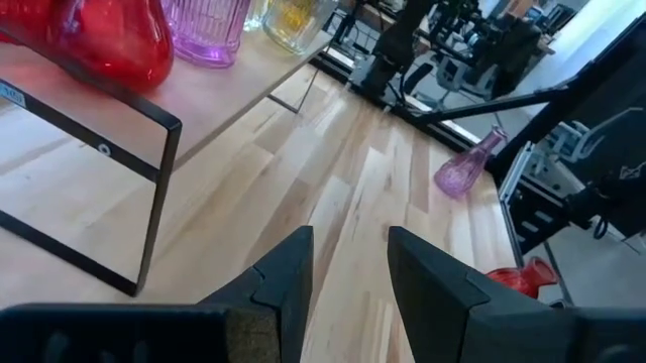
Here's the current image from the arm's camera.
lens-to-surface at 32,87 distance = 18.5 centimeters.
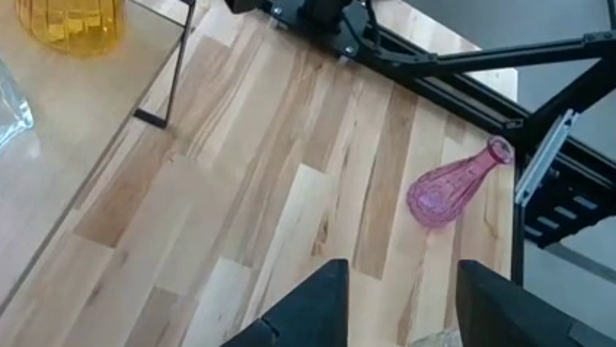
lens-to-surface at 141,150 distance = 50.2 centimeters.
